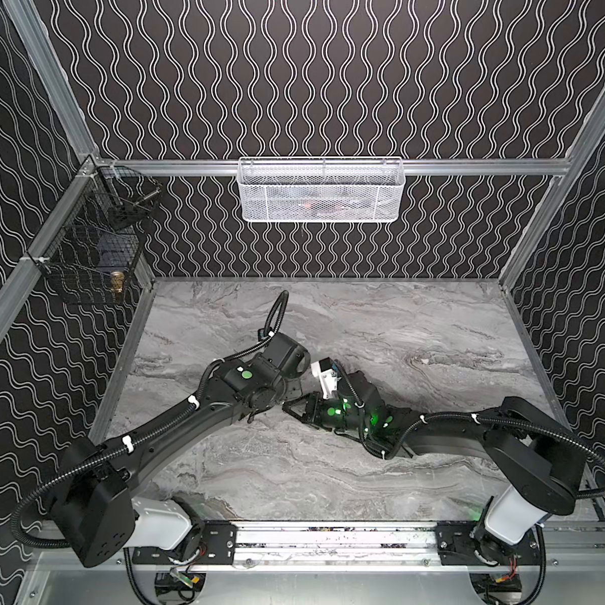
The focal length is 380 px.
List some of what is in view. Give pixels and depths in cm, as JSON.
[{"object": "items in white basket", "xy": [317, 209], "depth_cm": 90.8}, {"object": "aluminium base rail", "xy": [339, 543], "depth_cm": 76.9}]
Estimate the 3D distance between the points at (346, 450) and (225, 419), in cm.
43.8
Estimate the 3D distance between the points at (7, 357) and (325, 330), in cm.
72.9
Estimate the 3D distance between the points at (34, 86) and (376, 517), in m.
1.127
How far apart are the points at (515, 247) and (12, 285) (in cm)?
127.2
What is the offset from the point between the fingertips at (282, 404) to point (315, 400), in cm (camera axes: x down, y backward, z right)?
-2.7, 8.3, 7.0
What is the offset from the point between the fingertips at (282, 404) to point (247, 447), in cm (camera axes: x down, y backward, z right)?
11.6, -7.0, -8.5
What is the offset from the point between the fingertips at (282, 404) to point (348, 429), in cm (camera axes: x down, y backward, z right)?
2.6, 9.3, 13.3
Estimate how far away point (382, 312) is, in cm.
114.6
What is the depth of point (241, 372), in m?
0.575
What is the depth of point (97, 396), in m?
0.985
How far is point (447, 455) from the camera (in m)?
0.579
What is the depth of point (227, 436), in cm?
90.2
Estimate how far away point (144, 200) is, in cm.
92.8
